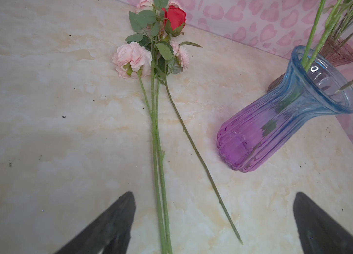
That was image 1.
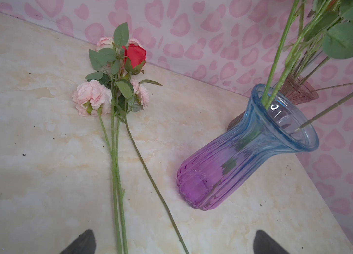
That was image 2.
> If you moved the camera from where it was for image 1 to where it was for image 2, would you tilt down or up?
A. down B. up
B. up
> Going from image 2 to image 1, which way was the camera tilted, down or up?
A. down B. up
A. down
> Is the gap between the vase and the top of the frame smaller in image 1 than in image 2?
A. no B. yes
B. yes
